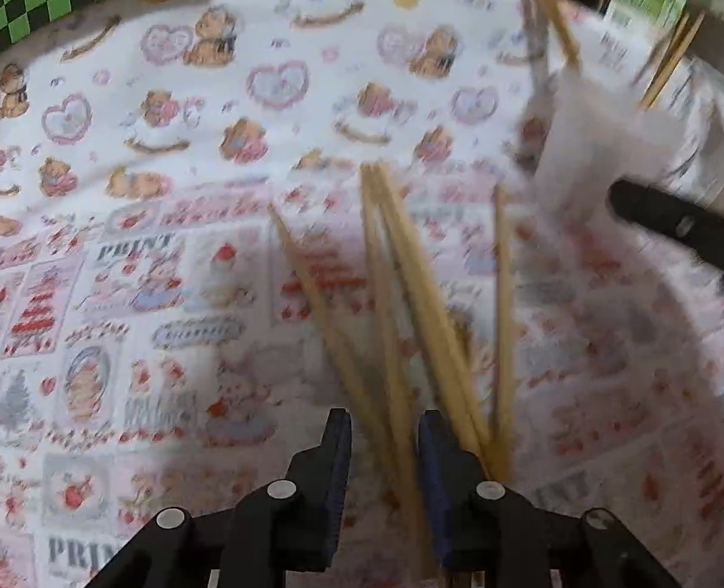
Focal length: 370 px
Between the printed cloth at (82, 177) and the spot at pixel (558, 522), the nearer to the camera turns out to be the spot at pixel (558, 522).
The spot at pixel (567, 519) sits 6 cm from the camera.
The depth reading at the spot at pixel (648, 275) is 20 cm.
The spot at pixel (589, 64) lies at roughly 20 cm from the camera.
